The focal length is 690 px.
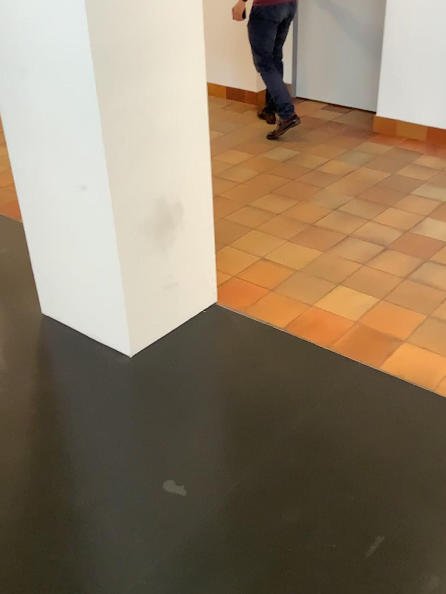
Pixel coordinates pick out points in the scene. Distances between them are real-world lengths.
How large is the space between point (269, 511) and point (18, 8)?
1.97m

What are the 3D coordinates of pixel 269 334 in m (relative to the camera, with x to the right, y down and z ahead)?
(0.22, 0.17, 3.19)

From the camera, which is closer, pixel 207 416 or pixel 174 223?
pixel 207 416

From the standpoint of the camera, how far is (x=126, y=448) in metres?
2.58

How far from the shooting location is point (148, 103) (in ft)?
8.67

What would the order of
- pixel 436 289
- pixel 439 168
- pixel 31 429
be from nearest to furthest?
1. pixel 31 429
2. pixel 436 289
3. pixel 439 168

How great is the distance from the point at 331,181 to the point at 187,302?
187 cm

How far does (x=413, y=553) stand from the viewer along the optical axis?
2.13 m

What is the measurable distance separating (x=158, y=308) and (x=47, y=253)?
1.80ft

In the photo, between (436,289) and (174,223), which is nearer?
(174,223)

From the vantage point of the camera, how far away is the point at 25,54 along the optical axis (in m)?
2.61

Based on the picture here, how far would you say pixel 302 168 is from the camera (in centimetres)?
492

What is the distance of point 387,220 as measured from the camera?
4159 mm

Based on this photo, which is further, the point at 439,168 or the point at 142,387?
the point at 439,168

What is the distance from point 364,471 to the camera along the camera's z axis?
7.99 feet

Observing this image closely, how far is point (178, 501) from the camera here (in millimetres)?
2361

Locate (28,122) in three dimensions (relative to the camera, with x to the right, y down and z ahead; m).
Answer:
(-0.77, -0.69, 2.79)

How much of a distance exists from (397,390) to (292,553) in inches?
36.4

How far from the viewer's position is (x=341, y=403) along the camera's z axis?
2758mm

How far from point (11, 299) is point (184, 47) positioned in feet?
5.17

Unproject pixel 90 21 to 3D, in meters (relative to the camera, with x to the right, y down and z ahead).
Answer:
(-0.45, -0.93, 2.38)

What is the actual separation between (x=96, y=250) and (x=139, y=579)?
1318 millimetres

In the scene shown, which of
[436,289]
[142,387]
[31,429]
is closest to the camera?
[31,429]
